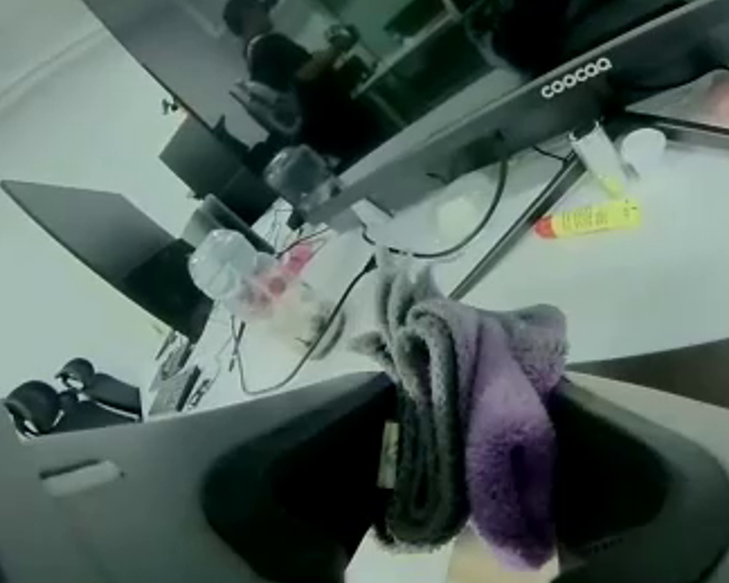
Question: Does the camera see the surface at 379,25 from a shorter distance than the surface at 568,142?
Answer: yep

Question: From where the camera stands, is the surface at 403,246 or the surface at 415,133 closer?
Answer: the surface at 415,133

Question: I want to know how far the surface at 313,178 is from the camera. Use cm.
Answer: About 32.6 cm.

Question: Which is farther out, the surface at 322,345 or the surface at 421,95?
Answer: Looks like the surface at 322,345.

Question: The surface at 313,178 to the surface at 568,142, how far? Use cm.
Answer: Somewhere around 25.5 cm.

